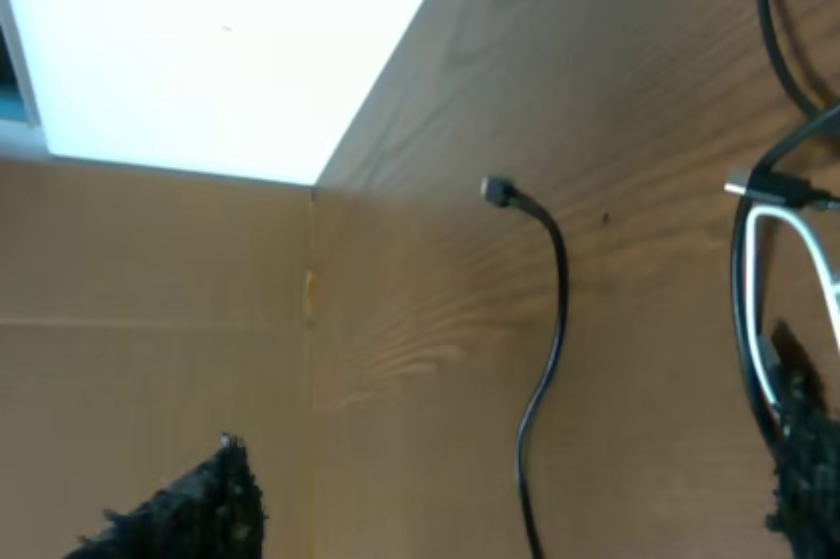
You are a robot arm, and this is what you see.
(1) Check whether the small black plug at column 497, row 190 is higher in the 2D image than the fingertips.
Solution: Yes.
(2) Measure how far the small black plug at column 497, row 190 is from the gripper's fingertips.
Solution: 14.2 inches.
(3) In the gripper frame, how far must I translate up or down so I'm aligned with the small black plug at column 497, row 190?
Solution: Down by 2.9 inches.
